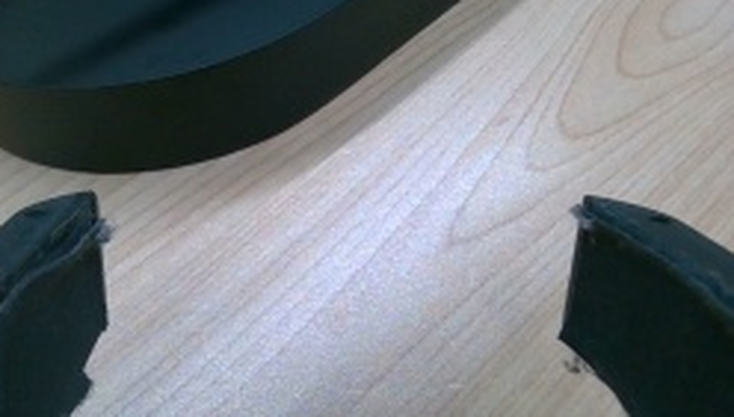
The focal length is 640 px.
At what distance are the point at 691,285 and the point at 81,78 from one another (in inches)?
6.82

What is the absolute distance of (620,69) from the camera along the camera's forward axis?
188mm

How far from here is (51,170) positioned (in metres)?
0.167

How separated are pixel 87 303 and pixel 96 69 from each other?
126mm

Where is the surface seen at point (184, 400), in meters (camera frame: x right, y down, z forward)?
(-0.038, 0.040, 0.129)

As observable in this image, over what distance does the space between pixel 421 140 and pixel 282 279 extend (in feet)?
0.178

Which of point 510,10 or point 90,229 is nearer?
point 90,229

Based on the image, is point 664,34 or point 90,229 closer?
point 90,229

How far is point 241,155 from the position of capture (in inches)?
6.70

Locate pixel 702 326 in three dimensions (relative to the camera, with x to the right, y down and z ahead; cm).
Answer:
(3.5, 1.3, 7.4)

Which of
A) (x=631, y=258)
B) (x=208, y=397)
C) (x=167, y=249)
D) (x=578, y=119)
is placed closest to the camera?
(x=631, y=258)

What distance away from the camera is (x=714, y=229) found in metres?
0.155

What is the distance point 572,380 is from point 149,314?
9.0 centimetres

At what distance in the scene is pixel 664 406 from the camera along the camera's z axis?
8.2 cm

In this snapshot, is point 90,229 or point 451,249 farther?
point 451,249

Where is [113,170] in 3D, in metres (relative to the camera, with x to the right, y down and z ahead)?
(-0.068, -0.010, 0.164)

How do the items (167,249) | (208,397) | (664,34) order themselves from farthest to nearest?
(664,34), (167,249), (208,397)

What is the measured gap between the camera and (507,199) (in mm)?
161

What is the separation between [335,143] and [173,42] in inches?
2.70

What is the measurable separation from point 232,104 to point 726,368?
11.9 cm

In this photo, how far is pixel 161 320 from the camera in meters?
0.140

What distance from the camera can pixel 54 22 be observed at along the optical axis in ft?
0.671

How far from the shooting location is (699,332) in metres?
0.075
